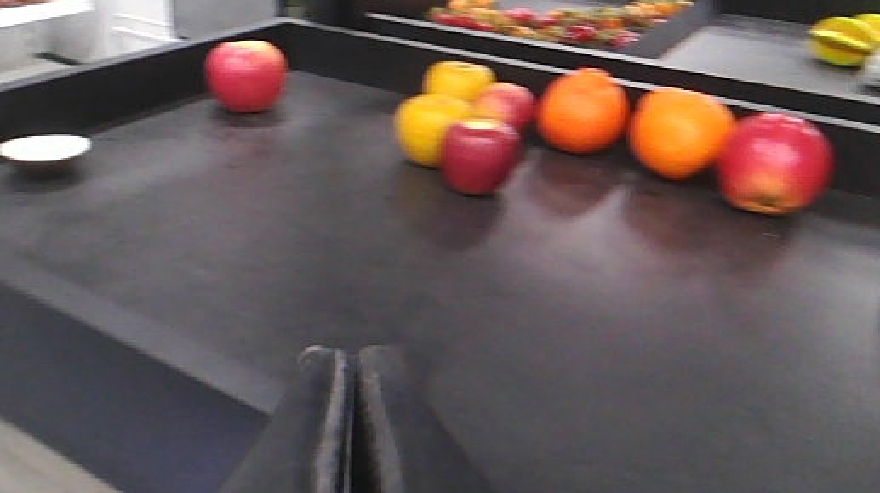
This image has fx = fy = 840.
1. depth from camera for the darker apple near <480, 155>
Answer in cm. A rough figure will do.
82
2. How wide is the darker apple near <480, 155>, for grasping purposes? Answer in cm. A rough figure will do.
8
